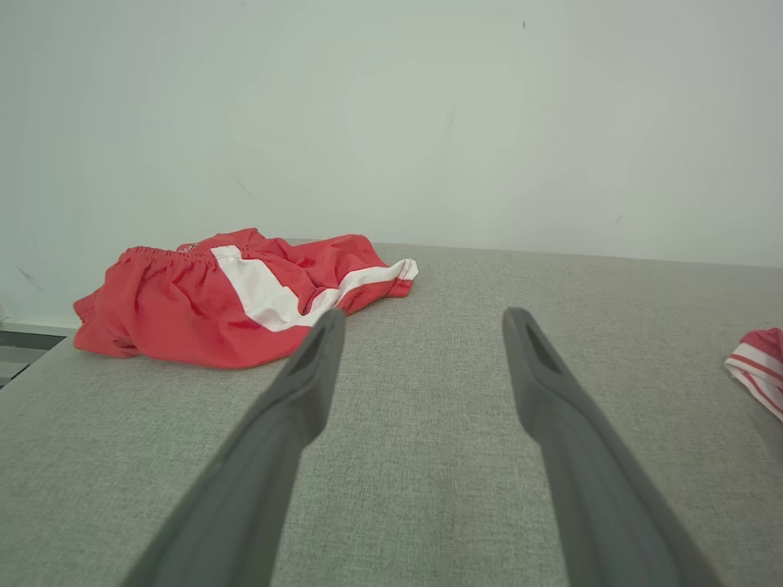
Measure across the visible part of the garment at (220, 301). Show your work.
Real size ≈ 26.3 cm
Opposite edges: (81, 325), (416, 269)
Size in the image = √((416 − 81)² + (325 − 269)²) = 340 px
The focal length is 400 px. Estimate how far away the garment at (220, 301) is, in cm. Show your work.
Depth = focal length × real size / size in the image = 400 × 26.3 / 340 = 30.9 cm
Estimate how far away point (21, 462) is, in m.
0.21
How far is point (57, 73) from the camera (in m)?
0.55
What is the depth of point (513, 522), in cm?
18.9
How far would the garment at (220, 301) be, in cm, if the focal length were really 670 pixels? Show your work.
Depth = focal length × real size / size in the image = 670 × 26.3 / 340 = 51.8 cm
